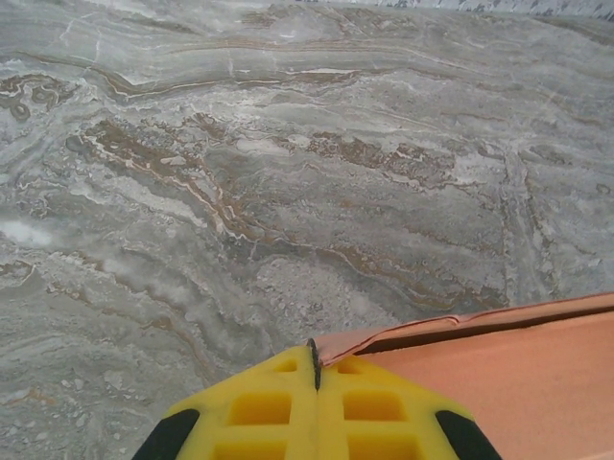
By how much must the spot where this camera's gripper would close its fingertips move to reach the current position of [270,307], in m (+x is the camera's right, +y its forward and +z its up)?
(-0.025, 0.125, -0.009)

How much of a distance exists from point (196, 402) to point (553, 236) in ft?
0.992

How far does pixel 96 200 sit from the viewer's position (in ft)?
0.767

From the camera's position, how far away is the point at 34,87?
27.2 cm

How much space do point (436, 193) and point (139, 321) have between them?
0.222 m

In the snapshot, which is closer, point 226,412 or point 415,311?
point 226,412

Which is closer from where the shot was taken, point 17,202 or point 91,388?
point 91,388

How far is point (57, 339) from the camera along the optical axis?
0.190 m

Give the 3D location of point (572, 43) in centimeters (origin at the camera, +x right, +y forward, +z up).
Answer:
(32.1, 45.8, 23.0)

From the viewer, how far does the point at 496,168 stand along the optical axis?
1.033ft

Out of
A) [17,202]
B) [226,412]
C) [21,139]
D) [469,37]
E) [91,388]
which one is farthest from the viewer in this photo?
[469,37]

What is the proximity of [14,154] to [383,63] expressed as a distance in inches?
12.23

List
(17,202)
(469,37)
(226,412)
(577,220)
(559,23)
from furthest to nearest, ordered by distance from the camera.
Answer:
(559,23), (469,37), (577,220), (17,202), (226,412)

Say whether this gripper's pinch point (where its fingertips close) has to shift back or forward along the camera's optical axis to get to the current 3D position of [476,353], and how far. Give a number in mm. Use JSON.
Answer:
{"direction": "forward", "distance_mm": 24}

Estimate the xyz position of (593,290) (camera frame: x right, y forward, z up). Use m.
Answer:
(0.201, 0.266, -0.043)

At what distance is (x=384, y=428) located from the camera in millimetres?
57

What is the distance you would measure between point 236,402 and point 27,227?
216 mm

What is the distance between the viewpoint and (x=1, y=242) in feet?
0.688

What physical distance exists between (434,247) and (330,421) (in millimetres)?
218

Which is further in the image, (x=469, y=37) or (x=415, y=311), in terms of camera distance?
(x=469, y=37)

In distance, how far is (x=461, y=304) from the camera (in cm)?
24.2

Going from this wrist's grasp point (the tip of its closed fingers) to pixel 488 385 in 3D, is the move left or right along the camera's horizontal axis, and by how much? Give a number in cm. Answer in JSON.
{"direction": "right", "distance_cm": 5.3}

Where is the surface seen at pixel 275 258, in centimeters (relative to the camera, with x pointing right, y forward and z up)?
(-2.2, 23.6, -1.7)

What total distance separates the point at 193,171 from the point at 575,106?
38.6 centimetres

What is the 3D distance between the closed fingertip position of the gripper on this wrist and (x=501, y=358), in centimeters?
6.4

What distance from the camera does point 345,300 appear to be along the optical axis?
0.229m

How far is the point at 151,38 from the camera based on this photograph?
323 mm
